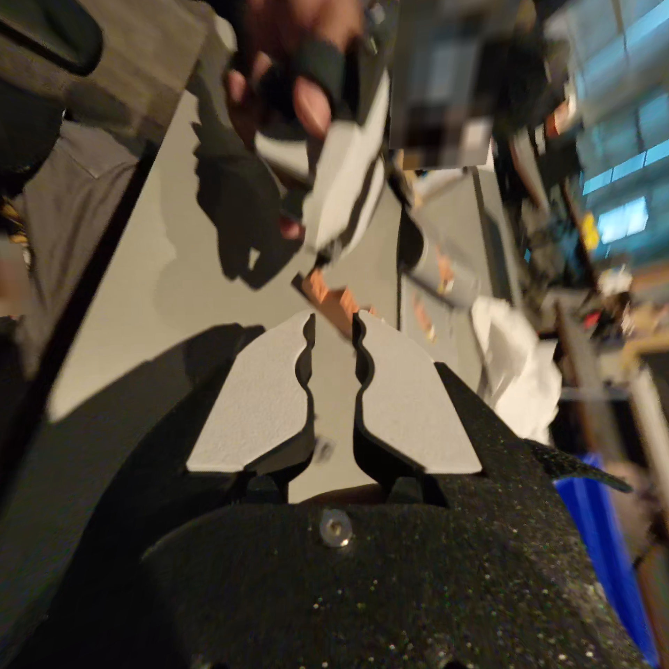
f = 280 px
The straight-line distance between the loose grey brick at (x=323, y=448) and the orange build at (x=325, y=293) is 12.5 cm.
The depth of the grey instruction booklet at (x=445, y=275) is 35.2 cm.
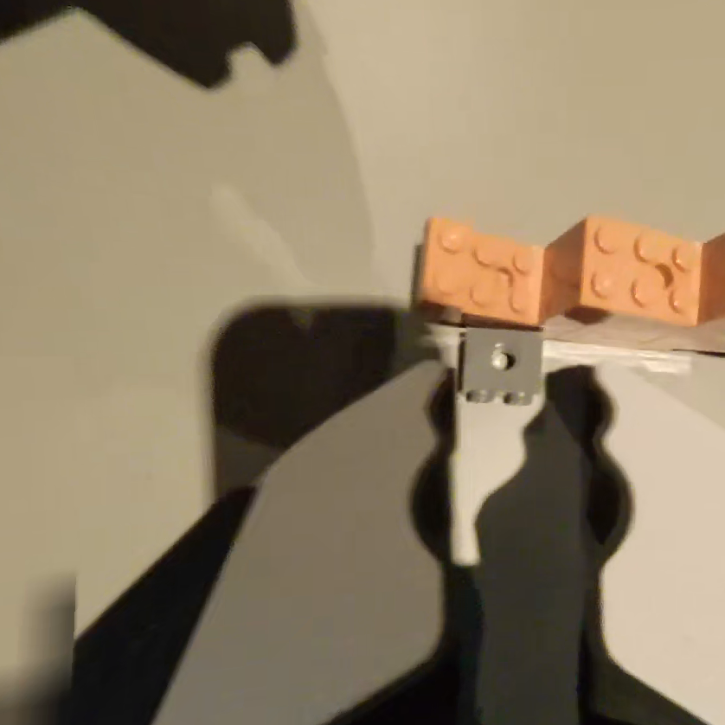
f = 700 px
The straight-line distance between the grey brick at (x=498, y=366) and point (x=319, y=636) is 8.2 cm.
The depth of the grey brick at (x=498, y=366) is 14.3 cm.
